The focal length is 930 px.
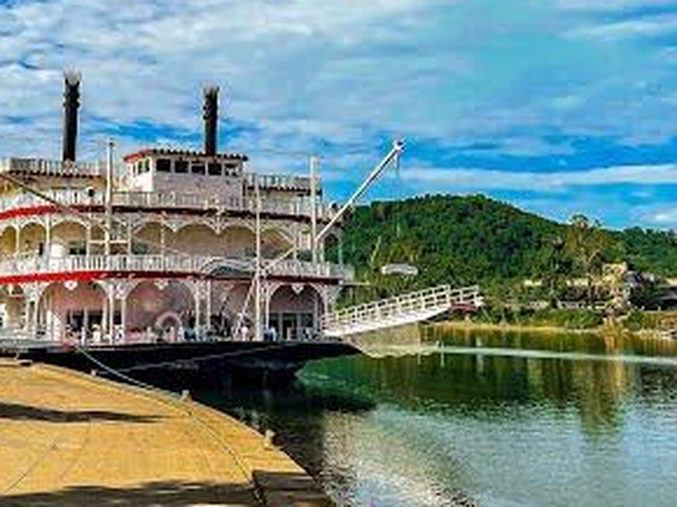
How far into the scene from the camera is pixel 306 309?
41.5 m

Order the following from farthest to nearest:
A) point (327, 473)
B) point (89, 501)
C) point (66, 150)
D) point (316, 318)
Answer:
1. point (66, 150)
2. point (316, 318)
3. point (327, 473)
4. point (89, 501)

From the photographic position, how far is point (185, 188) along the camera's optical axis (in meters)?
40.9

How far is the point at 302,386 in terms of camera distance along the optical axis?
136 ft

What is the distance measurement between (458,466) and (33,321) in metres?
23.9

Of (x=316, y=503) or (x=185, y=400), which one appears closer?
(x=316, y=503)

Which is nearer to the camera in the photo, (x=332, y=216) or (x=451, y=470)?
(x=451, y=470)

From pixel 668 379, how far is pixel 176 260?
2608 centimetres

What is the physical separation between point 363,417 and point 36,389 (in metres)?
11.3

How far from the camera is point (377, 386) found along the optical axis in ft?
144

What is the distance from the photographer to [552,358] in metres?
66.4

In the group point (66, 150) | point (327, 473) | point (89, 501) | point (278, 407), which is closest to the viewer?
point (89, 501)

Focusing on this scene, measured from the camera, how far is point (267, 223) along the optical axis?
133 ft

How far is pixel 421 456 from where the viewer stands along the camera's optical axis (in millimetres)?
23642

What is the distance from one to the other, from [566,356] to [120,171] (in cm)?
3887

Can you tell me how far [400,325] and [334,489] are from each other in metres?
18.6

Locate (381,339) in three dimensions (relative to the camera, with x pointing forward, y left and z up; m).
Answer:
(37.24, -1.58, -3.32)

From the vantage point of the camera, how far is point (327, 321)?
40.0 metres

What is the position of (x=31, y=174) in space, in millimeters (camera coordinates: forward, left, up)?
(40108, 13644, 3496)

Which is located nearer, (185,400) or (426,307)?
(185,400)

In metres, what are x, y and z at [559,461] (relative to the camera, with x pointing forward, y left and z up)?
(23.82, -5.15, -4.93)

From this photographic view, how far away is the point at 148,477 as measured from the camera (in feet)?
40.2

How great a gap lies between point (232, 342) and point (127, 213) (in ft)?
24.6
